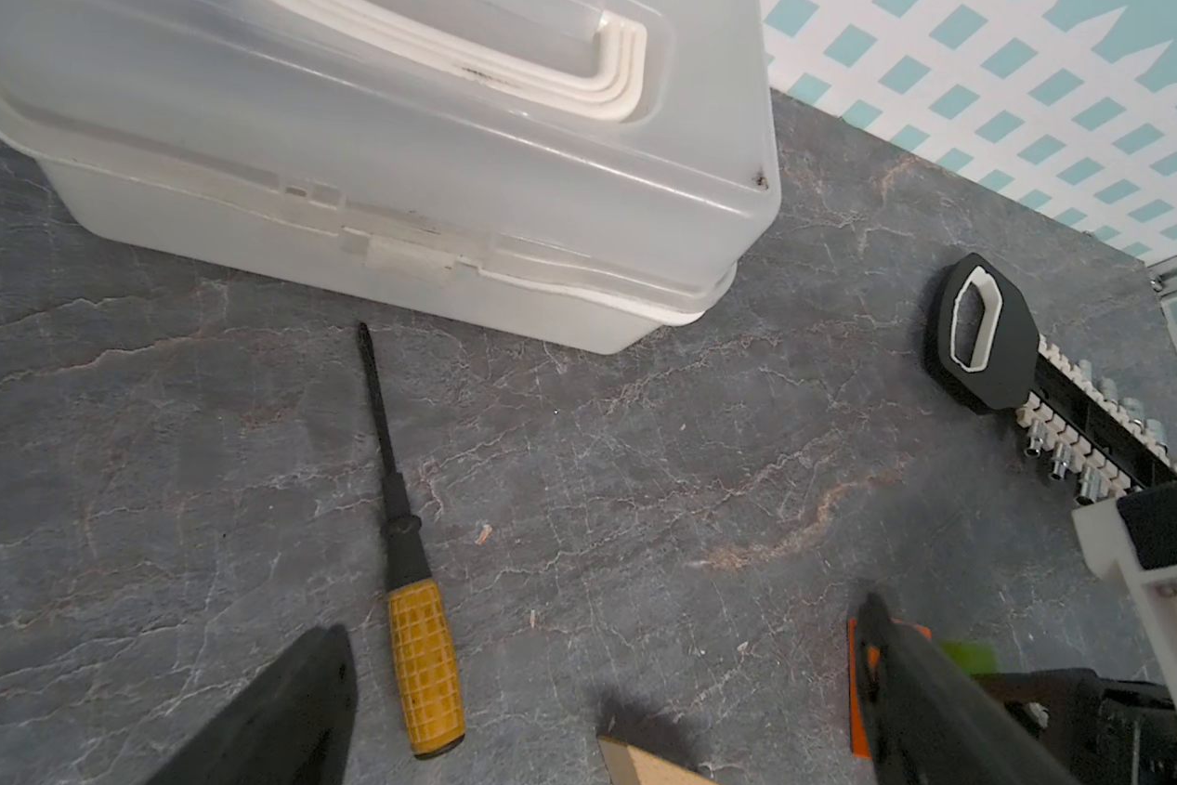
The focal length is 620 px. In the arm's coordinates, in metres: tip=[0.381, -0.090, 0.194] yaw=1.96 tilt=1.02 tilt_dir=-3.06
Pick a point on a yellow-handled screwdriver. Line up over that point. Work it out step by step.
Yellow-handled screwdriver: pixel (423, 673)
Where the gripper would land: (401, 668)
Error right in the image ≈ 0.008 m
Error up in the image ≈ -0.002 m
Image right, in the arm's axes = (cos(yaw), sin(yaw)) = (cos(1.96), sin(1.96)) = (-0.379, 0.925)
Image up, in the arm's axes = (-sin(yaw), cos(yaw)) = (-0.925, -0.379)
Move = error right × image right + error up × image up = 0.008 × (-0.379, 0.925) + (-0.002) × (-0.925, -0.379) = (-0.001, 0.008) m
Goal = tip + move = (0.381, -0.090) + (-0.001, 0.008) = (0.380, -0.082) m
Length of the move = √((-0.001)² + 0.008²) = 0.008 m
Already lined up (within 0.02 m)? 0.008 < 0.02, so yes
